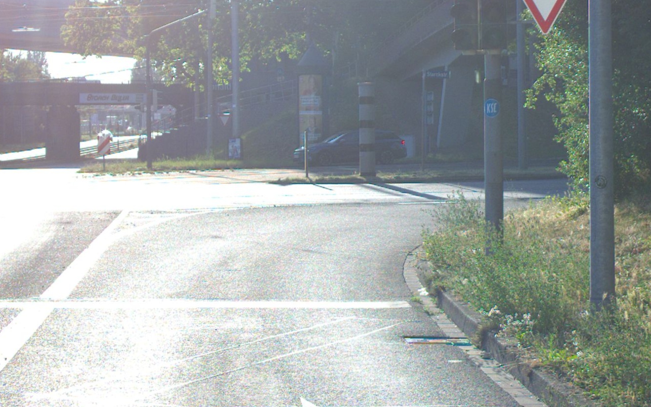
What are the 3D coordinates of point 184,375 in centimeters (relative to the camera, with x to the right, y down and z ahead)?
(-90, 108, 1080)

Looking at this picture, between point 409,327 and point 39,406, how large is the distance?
14.5ft

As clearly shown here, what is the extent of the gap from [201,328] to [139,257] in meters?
6.96

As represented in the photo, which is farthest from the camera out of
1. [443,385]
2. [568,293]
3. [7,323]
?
[7,323]

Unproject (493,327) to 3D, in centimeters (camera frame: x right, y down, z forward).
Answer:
(122, 90, 1232)

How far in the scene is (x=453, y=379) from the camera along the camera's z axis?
34.8 ft

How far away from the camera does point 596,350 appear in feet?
34.1

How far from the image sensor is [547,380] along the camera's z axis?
32.7 feet

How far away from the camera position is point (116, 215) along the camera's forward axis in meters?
28.9

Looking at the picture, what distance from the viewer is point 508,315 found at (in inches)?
450

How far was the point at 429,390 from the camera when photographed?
33.5ft

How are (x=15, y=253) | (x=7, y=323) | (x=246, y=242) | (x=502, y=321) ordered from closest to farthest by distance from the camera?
1. (x=502, y=321)
2. (x=7, y=323)
3. (x=15, y=253)
4. (x=246, y=242)

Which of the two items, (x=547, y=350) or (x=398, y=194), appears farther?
(x=398, y=194)

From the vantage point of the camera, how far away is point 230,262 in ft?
63.9

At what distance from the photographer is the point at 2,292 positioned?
16110mm

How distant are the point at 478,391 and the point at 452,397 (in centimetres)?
26

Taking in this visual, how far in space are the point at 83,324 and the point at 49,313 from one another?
2.59 feet

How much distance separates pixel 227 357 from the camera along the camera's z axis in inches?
456

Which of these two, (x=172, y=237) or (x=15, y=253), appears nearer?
(x=15, y=253)

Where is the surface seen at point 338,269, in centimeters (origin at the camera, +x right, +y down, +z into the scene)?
(14, 73, 1874)

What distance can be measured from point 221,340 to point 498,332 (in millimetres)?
2031

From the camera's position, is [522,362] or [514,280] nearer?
[522,362]

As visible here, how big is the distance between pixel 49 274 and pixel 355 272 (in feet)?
10.7
